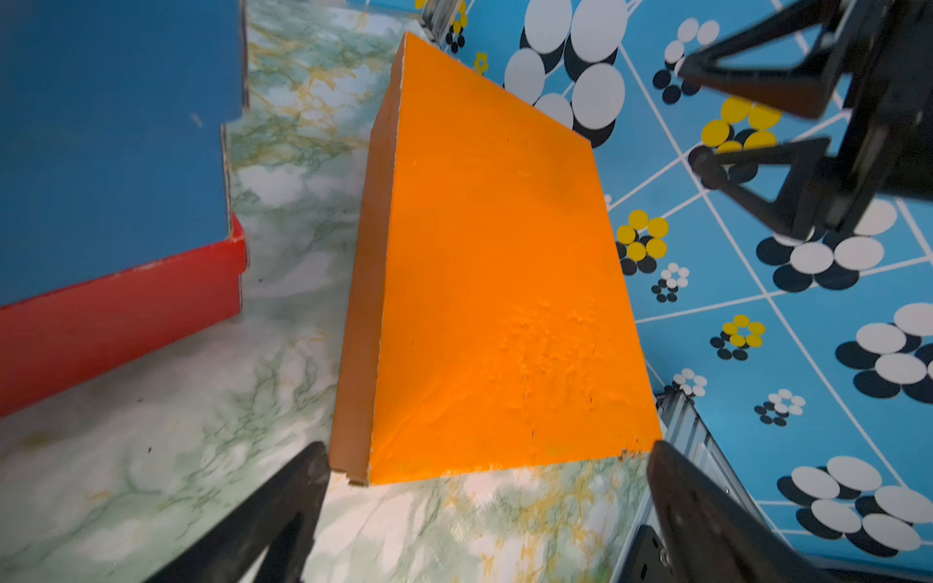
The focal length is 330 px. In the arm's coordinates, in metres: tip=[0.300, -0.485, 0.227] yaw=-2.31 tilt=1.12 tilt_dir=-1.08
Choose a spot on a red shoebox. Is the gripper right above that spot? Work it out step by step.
Red shoebox: at (102, 333)
Spot straight below the gripper: (379, 469)
Gap right in the picture ≈ -0.132 m
Gap up in the picture ≈ 0.054 m
Picture right, in the arm's axes = (cos(yaw), sin(yaw)) = (cos(-2.31), sin(-2.31)) = (-0.674, -0.739)
Picture up, in the arm's axes = (-sin(yaw), cos(yaw)) = (0.739, -0.674)
Move = gap right × picture right + gap up × picture up = -0.132 × (-0.674, -0.739) + 0.054 × (0.739, -0.674) = (0.129, 0.061) m
Goal = tip + move = (0.300, -0.485) + (0.129, 0.061) = (0.429, -0.424) m
Distance to move = √(0.129² + 0.061²) = 0.143 m
Lined up (within 0.02 m)? 0.143 ≥ 0.02, so no
